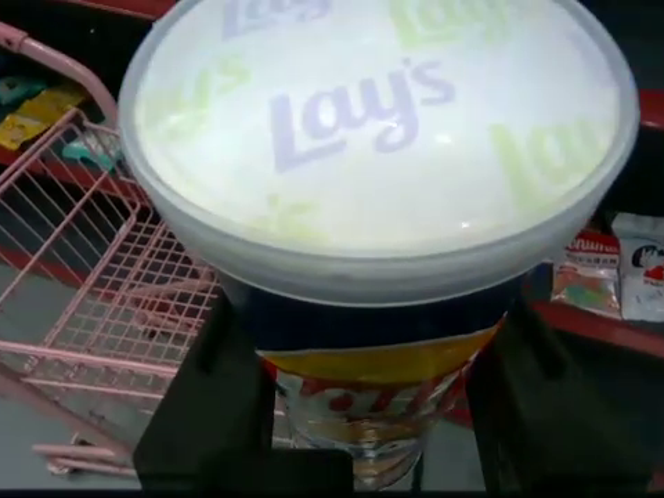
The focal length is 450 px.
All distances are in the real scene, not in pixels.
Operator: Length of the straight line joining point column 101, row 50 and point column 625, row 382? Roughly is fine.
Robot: approx. 154 centimetres
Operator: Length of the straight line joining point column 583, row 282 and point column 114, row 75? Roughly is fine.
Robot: approx. 115 centimetres
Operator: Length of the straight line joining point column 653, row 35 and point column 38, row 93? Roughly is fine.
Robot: approx. 126 centimetres
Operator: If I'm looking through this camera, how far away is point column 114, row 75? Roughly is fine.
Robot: approx. 110 centimetres
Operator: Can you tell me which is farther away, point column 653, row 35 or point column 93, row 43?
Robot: point column 93, row 43
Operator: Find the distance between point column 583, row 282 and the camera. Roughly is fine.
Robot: approx. 82 centimetres
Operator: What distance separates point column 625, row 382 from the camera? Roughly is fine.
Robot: approx. 114 centimetres
